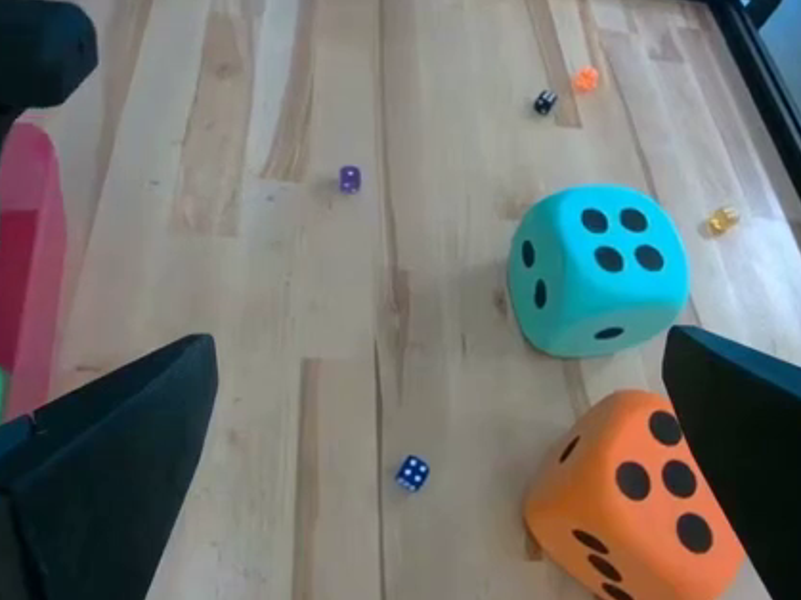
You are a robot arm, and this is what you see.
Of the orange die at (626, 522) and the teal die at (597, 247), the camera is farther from the teal die.
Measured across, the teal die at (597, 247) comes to 10.3 cm.
